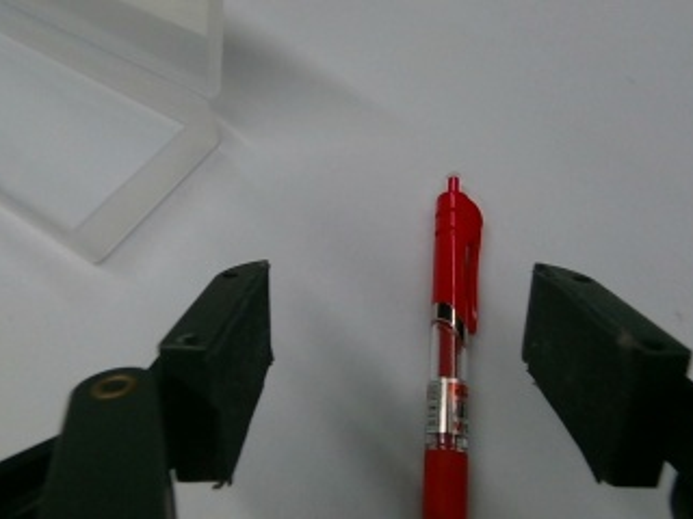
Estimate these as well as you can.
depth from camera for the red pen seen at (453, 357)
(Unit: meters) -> Approximately 0.139 meters.
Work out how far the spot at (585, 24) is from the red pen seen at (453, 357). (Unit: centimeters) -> Roughly 18.1 centimeters.
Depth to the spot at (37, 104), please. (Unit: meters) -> I'd estimate 0.205 meters.
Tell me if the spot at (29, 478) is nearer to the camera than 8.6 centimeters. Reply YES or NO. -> YES.
